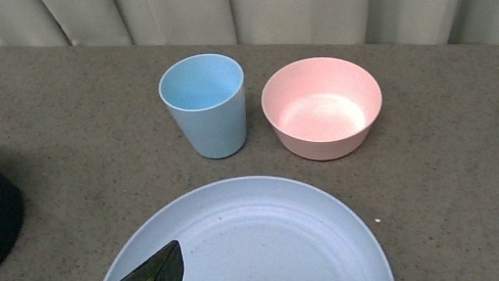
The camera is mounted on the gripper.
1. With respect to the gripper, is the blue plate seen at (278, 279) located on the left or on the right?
left
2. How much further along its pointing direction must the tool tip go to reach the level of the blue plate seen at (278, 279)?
16.1 cm
